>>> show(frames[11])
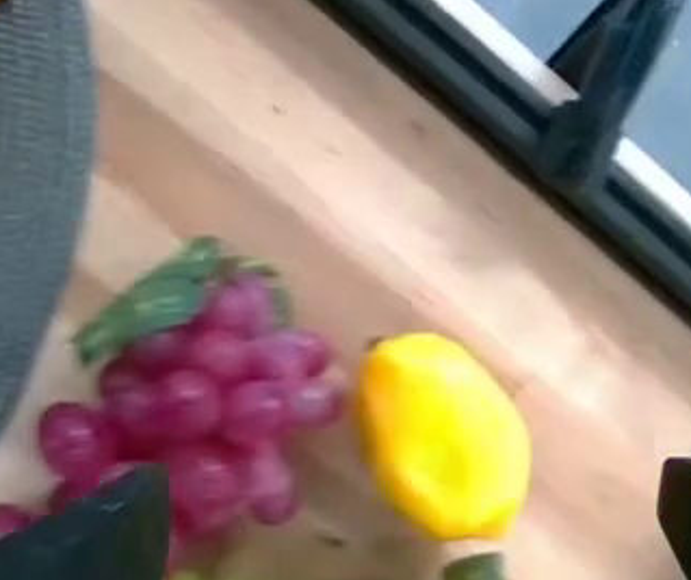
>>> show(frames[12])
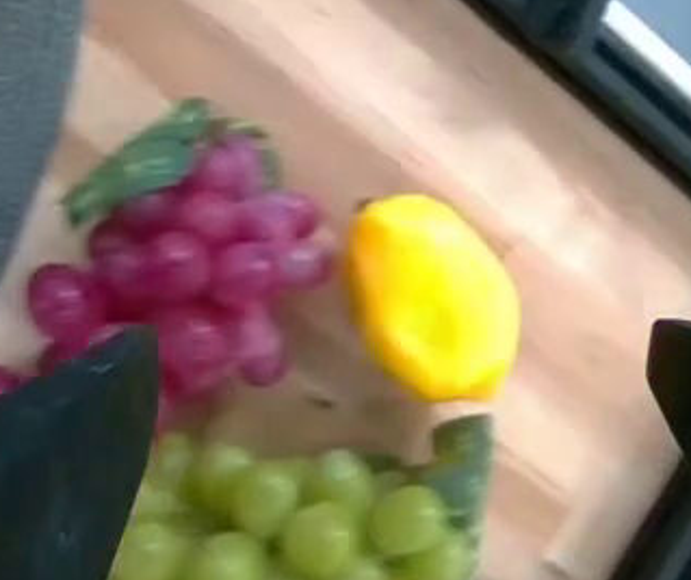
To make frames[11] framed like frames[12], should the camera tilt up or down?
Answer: down
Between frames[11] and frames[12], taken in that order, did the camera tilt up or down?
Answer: down
